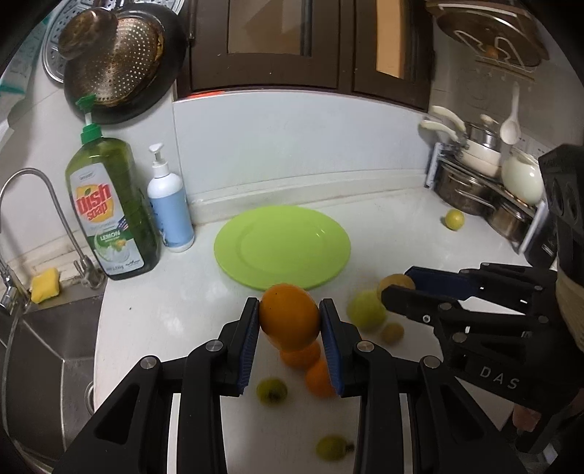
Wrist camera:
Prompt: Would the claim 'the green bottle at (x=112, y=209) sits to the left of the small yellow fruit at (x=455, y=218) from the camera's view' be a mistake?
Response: No.

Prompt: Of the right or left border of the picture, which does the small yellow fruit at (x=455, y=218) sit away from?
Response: Left.

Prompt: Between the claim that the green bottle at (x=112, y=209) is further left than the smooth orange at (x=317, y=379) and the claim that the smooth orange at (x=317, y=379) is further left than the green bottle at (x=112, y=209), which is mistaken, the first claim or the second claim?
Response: The second claim.

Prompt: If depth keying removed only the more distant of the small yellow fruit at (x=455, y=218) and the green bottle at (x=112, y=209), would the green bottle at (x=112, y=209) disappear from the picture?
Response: No.

